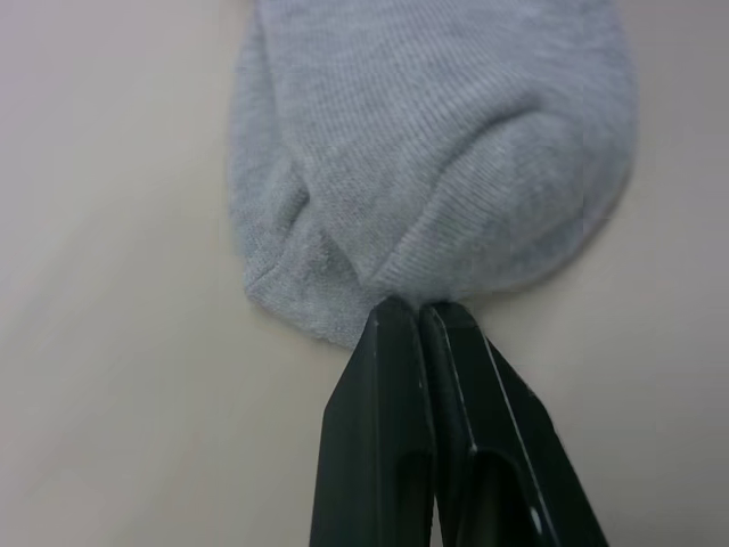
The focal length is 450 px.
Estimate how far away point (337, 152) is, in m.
0.086
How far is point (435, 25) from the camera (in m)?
0.083
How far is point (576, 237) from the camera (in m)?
0.087
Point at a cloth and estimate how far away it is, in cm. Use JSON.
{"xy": [431, 148], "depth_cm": 7.8}
